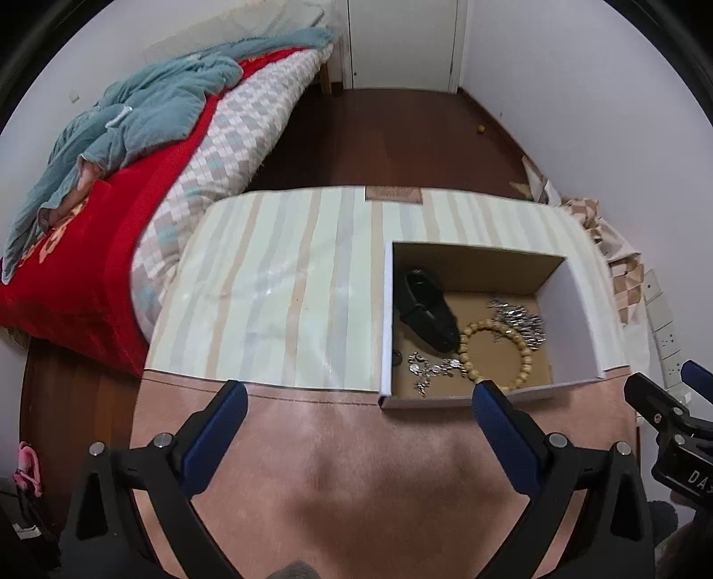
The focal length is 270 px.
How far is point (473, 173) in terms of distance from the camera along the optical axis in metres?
1.060

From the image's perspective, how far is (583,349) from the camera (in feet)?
0.560

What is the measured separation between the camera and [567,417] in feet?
0.631

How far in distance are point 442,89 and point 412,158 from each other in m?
1.258

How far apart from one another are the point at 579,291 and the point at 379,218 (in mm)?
230

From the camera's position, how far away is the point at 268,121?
0.500 meters

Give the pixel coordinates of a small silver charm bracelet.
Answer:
(428, 370)

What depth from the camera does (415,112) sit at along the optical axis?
1.396m

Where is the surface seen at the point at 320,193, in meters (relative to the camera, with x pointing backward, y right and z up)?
(-0.339, -0.050, 0.145)

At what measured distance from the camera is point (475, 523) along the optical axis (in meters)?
0.157

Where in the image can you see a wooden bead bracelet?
(522,352)

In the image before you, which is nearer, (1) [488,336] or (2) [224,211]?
(1) [488,336]

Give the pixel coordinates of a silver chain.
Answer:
(522, 321)

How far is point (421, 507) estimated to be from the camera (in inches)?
6.67

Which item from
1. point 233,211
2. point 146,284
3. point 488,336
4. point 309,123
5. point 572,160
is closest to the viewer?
point 488,336

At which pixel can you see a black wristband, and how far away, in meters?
(428, 312), 0.208 meters

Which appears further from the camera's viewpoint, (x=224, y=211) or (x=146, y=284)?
(x=224, y=211)

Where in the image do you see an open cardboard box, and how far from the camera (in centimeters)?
(579, 309), 18.0 centimeters

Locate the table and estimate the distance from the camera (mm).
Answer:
(276, 294), 266 mm

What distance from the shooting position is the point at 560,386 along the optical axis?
0.147 m

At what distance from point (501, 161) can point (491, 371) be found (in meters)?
1.340

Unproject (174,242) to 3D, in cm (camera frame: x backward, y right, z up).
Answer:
(-30.1, -24.7, 8.0)

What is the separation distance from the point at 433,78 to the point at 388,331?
7.609 feet
